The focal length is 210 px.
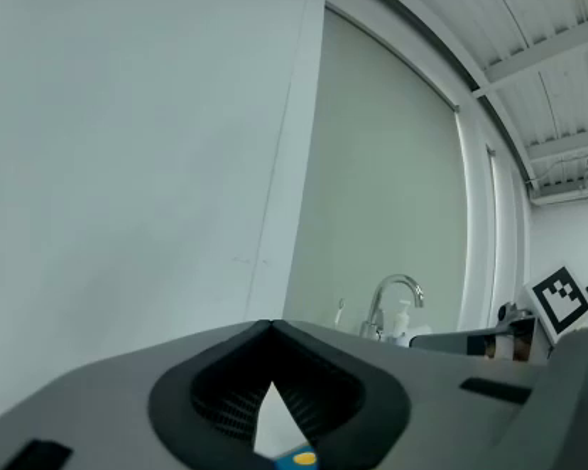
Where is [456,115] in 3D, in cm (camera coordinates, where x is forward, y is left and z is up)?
(156.2, -150.2, 104.0)

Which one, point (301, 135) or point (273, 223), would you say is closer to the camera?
point (273, 223)

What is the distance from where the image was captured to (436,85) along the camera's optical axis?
1.37m

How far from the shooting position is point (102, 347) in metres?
0.33

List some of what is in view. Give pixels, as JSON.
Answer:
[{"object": "squeegee", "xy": [298, 465]}]

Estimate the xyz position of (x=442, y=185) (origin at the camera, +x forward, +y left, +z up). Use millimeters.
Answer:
(1254, -971, 307)

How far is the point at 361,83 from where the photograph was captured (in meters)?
0.93

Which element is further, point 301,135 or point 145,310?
point 301,135

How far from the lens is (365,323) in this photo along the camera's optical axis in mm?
606

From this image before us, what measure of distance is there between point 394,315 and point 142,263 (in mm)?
780

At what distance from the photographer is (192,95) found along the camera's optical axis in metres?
0.43

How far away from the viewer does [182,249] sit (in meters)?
0.42

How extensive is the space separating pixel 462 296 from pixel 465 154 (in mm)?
1139

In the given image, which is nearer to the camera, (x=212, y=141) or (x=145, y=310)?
(x=145, y=310)

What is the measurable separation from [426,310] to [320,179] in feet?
3.18

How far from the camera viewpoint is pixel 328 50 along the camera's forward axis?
84.6 centimetres

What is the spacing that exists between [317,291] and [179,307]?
1.547 ft

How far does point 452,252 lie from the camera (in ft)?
4.23
